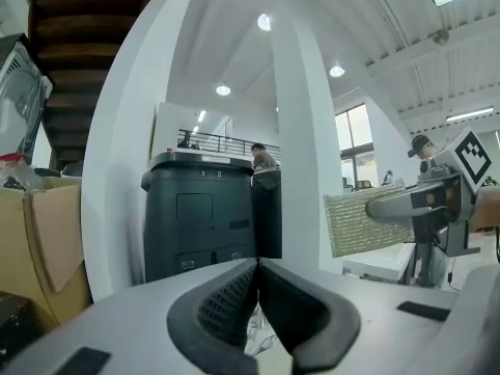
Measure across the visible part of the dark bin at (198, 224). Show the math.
Actual span: about 52.1 cm
Edges: (146, 217), (251, 213)
Apparent span = sqrt((251 - 146)^2 + (217 - 213)^2) = 105 px
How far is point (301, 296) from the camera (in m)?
0.065
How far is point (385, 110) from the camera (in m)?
2.516
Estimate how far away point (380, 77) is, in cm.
176.2
